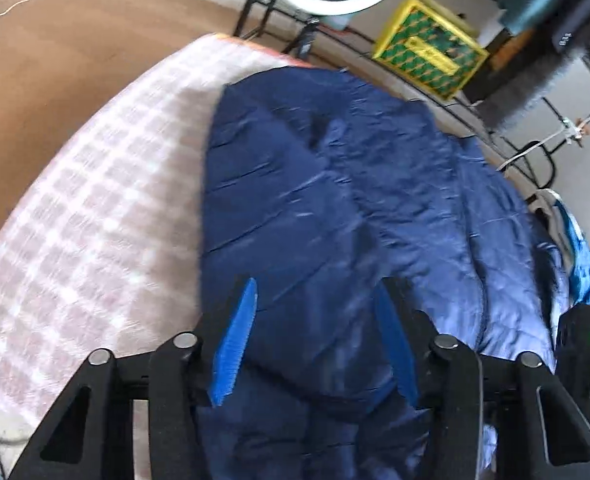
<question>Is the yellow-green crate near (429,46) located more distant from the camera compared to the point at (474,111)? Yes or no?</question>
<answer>no</answer>
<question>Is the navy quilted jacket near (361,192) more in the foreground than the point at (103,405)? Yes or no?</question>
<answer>no</answer>
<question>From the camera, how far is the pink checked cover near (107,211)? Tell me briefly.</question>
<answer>About 247 millimetres from the camera.</answer>
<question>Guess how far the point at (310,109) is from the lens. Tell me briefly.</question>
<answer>Estimated at 377 millimetres.</answer>
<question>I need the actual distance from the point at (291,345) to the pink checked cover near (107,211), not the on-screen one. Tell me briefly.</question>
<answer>Best guess: 206 millimetres.</answer>
